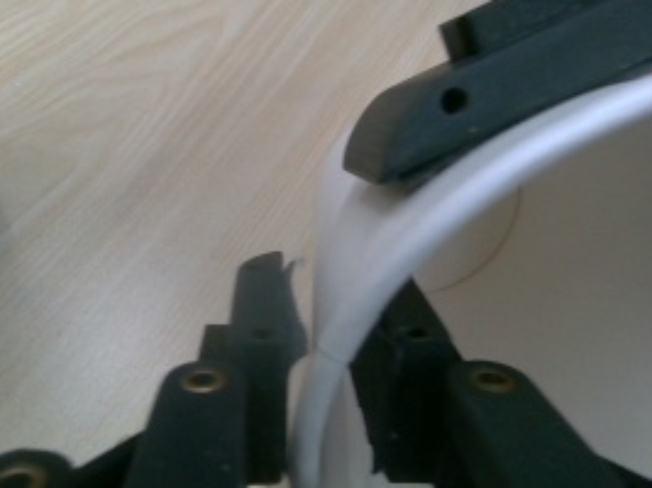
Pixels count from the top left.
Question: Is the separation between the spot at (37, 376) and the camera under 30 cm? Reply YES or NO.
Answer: YES

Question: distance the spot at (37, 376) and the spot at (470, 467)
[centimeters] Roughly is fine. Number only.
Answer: 14

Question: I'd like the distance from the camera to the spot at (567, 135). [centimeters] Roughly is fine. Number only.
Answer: 8

